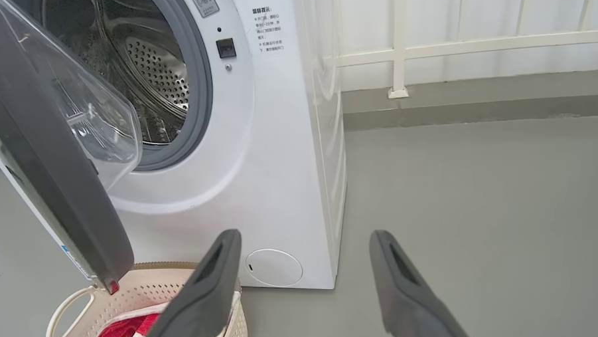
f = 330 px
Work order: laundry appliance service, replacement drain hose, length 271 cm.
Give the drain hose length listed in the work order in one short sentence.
The listed drain hose length is 271 cm.
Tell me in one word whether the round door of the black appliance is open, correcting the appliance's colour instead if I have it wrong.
White
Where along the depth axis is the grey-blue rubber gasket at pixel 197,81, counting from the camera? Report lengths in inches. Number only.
18.2
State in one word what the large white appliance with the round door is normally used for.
Washing
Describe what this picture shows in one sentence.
A white front-loading washing machine stands with its door open on a grey floor, with a light-coloured basket holding red fabric below the door, a white railing behind, and two dark gripper fingers in the foreground.
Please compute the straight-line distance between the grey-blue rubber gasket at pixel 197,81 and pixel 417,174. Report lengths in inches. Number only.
28.1
